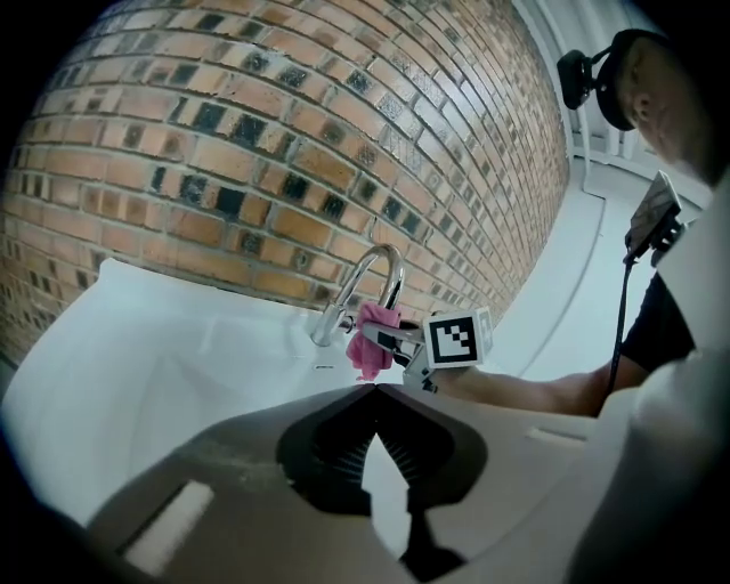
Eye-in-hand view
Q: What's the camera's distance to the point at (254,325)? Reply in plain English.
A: I'd estimate 308 millimeters.
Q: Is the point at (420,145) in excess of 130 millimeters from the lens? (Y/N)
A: Y
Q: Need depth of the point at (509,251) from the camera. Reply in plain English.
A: 698 millimeters, roughly.
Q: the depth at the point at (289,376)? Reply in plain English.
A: Close to 290 millimeters.
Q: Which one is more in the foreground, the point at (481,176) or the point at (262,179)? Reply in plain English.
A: That's the point at (262,179).
